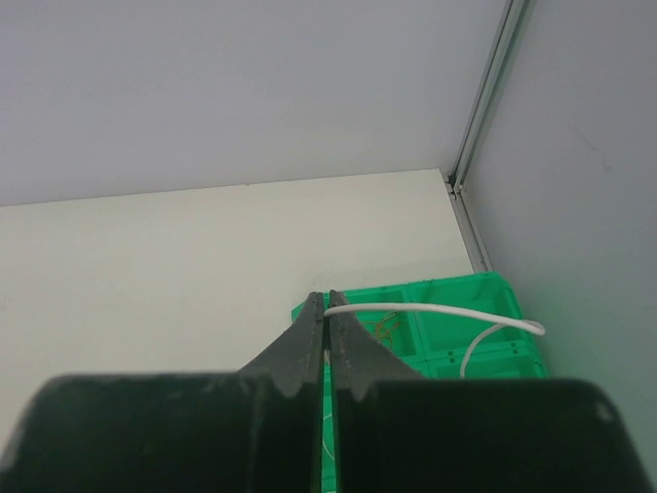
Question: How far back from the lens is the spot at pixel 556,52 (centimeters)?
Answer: 50.9

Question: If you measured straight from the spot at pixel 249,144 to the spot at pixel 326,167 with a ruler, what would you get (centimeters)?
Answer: 16.1

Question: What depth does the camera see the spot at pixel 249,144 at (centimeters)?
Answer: 74.1

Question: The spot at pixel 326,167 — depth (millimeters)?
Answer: 810

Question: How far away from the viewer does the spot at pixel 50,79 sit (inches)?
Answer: 23.7

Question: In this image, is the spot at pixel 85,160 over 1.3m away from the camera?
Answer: no

